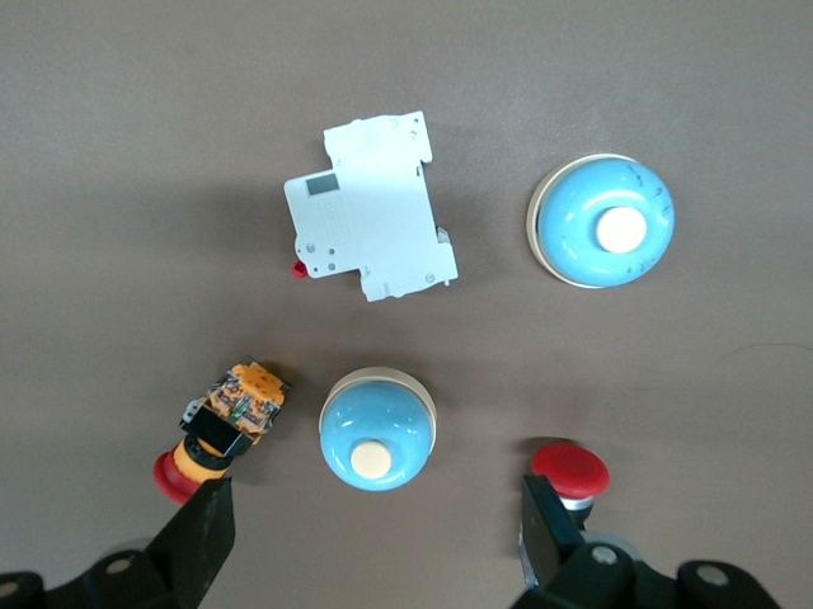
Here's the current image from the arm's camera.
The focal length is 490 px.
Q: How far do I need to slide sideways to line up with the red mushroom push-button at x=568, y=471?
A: right 0.092 metres
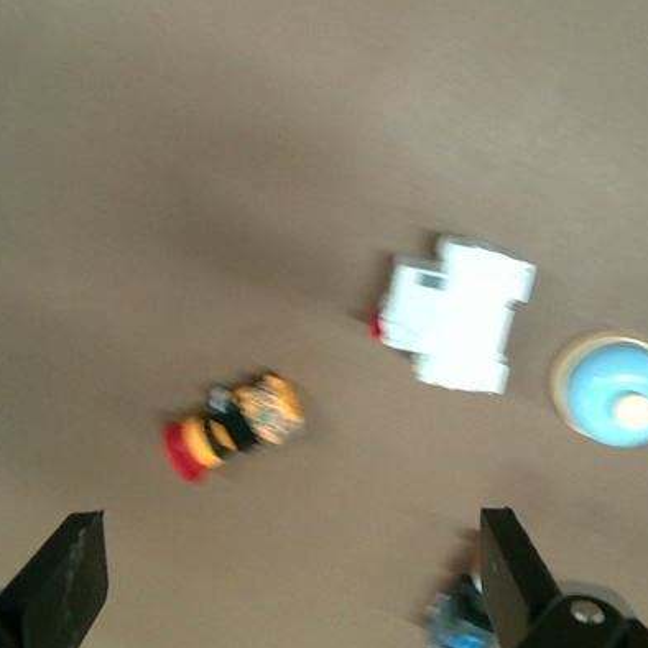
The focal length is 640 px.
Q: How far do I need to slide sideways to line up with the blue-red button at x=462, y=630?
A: right 0.089 metres
